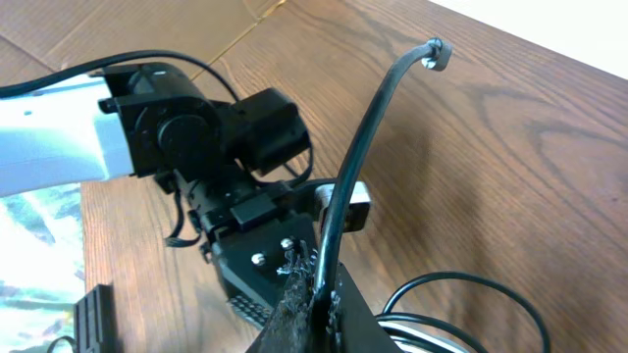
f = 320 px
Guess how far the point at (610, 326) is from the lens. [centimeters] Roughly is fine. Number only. 26
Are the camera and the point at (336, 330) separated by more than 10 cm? no
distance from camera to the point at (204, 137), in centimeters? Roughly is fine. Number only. 22
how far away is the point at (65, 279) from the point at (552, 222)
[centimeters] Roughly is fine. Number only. 125
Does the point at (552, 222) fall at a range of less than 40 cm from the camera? yes
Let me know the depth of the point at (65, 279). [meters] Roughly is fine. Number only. 0.99
